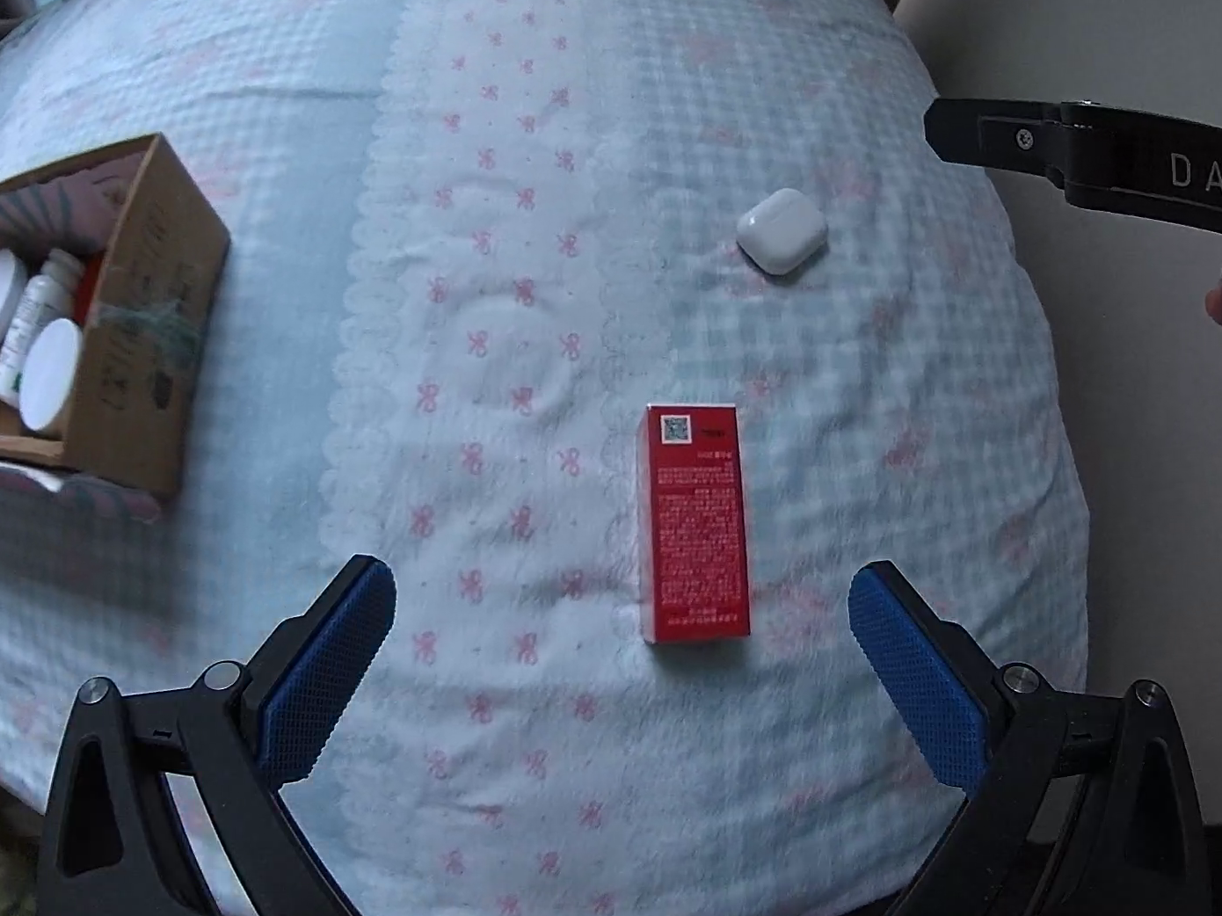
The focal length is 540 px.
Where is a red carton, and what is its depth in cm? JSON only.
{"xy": [690, 447], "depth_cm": 22.9}
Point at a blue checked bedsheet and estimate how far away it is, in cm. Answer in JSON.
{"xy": [480, 127], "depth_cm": 29.8}
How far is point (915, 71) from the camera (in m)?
0.412
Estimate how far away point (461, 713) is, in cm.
21.1
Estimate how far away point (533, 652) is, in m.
0.226
